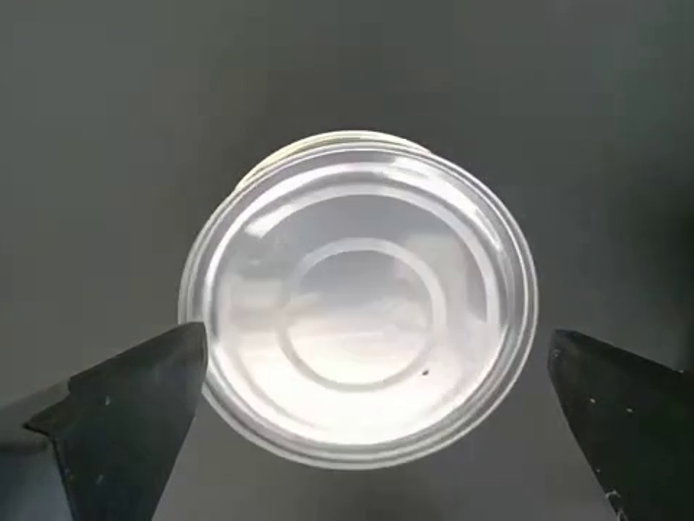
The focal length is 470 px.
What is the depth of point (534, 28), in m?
0.161
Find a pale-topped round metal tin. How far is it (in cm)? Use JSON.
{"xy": [357, 288], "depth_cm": 11.2}
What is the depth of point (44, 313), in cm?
19.1
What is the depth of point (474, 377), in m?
0.117
